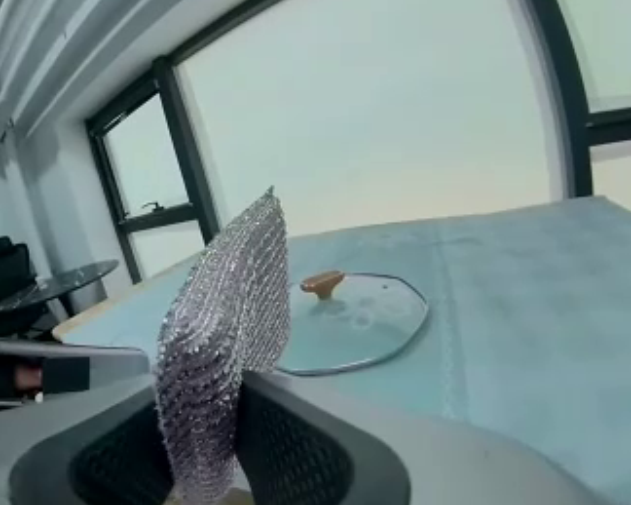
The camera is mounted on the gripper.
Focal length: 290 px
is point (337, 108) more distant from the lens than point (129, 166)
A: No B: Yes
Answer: A
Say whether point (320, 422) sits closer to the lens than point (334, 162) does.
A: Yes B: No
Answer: A
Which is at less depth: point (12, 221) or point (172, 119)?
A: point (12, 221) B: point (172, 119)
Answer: B
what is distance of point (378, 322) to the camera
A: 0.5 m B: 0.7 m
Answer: A
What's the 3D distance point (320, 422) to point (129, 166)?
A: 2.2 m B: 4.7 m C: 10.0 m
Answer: A
